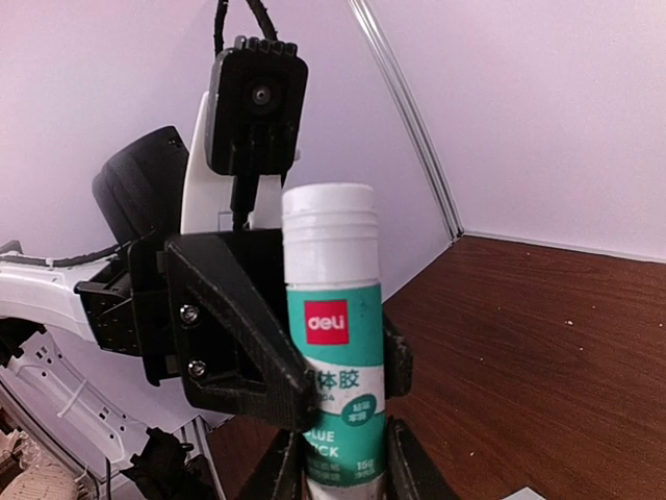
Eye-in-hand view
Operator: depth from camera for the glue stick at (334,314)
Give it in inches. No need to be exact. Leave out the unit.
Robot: 3
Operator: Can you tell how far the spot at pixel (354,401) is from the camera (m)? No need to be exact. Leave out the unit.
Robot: 0.08
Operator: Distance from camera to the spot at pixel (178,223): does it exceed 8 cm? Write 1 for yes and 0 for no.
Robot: 1
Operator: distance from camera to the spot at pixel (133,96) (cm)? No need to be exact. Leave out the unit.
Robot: 48
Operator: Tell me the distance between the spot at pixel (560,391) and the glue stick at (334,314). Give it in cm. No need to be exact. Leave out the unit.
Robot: 41
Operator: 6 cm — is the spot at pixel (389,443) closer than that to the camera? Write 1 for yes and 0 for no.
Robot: 0
